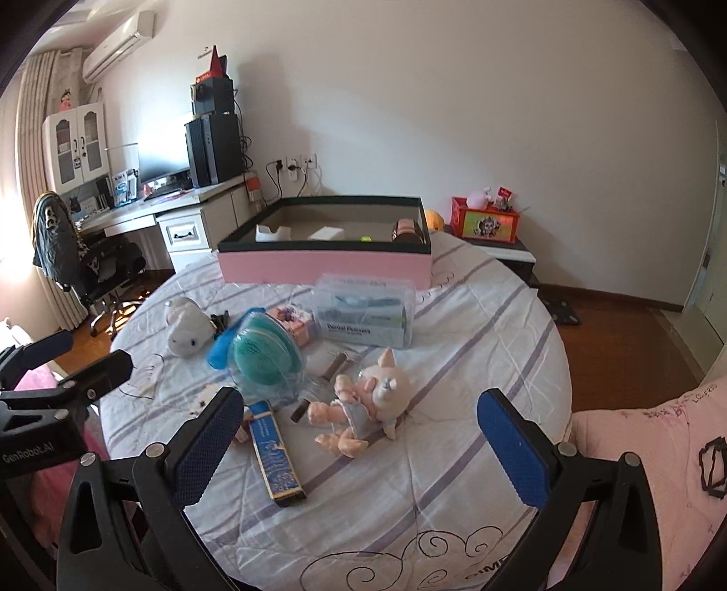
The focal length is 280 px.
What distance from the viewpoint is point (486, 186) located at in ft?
4.29

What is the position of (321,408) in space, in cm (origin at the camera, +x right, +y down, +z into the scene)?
(-2.3, 6.0, 16.5)

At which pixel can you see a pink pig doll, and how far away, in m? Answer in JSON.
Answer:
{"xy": [363, 404], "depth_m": 0.174}

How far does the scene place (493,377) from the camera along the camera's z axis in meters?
0.22

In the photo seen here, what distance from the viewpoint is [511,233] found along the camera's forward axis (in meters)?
1.23

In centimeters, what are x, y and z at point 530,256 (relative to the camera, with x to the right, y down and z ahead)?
(83.7, -26.8, 115.6)

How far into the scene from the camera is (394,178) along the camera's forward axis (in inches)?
53.89

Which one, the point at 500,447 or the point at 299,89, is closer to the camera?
the point at 500,447

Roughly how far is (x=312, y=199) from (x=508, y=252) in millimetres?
1035

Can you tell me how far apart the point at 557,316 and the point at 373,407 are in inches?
67.33

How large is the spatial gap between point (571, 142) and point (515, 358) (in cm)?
167.8

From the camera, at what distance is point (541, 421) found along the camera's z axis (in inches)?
6.83

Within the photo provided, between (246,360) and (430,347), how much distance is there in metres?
0.16

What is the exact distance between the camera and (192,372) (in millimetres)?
229

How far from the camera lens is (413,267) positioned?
32.1cm

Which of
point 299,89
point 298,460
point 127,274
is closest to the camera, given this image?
point 298,460

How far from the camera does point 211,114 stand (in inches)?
37.42

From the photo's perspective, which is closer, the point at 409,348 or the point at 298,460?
the point at 298,460
